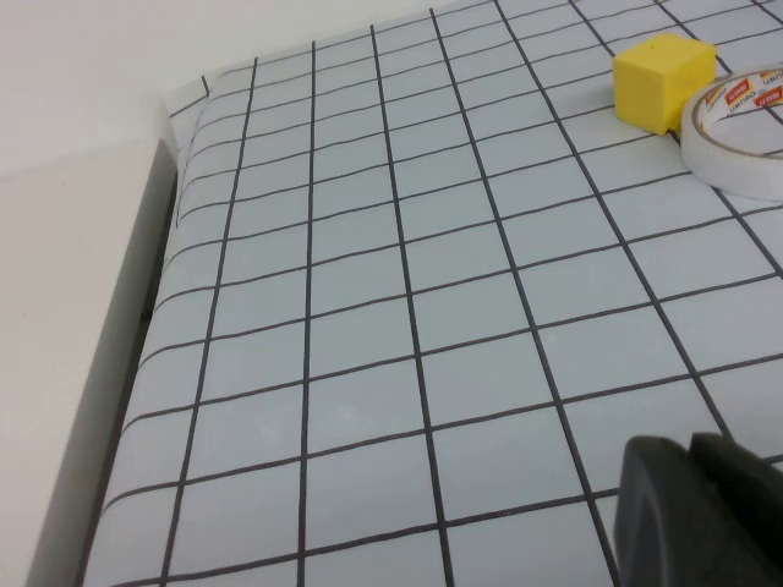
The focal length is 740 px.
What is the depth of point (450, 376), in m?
0.29
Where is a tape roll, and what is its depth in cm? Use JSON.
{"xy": [740, 129], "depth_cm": 37.0}
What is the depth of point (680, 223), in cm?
32.8
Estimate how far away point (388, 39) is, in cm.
57.2
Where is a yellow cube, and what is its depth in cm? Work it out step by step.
Position in the image: (660, 81)
Opposite edges: (647, 130), (673, 34)
Span in the image = √((673 - 647)² + (130 - 34)²) = 99 px
True span ≈ 5.0 cm
Depth = focal length × true span / span in the image = 740 × 5.0 / 99 = 37.4 cm
